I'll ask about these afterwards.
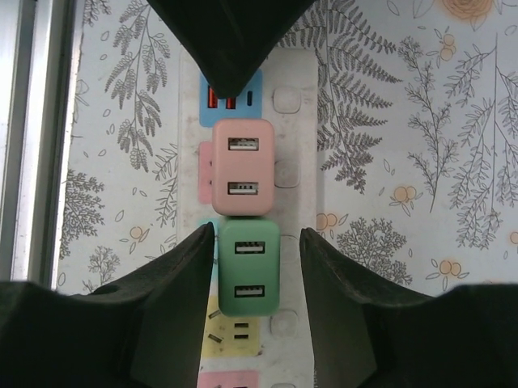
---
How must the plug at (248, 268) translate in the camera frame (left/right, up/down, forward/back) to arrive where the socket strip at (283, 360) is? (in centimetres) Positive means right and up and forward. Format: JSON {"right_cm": 1.8, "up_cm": -6.3, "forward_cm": 4.7}
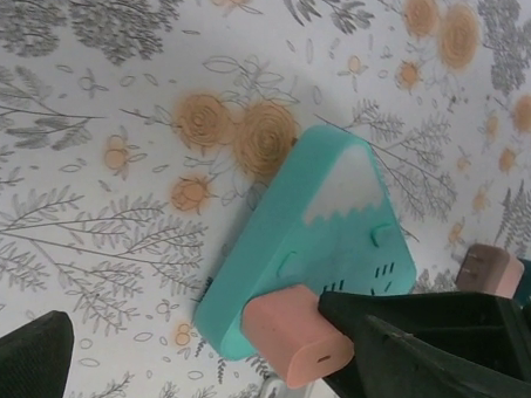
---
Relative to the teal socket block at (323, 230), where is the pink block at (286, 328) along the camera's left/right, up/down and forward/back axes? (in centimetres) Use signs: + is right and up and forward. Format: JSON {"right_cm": -2.4, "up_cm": -4.8, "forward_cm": -2.6}
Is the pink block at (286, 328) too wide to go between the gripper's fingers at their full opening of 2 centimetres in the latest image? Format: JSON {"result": true}
